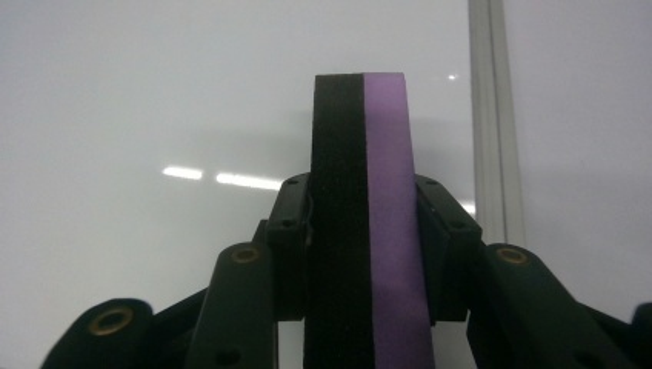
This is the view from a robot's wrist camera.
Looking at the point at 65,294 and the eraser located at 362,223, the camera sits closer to the eraser located at 362,223.
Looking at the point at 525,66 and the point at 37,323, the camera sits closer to the point at 37,323.
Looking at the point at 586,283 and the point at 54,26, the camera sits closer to the point at 586,283.
